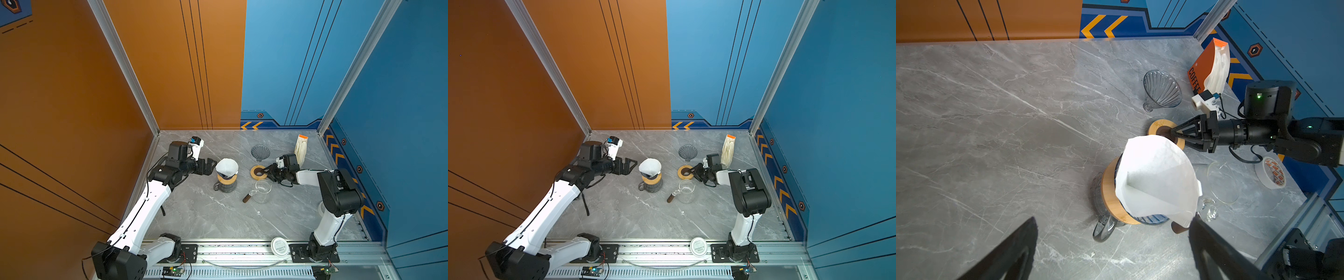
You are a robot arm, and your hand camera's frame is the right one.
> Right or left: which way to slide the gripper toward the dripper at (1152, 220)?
Right
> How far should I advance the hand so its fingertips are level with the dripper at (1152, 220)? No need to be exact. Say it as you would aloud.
Two inches
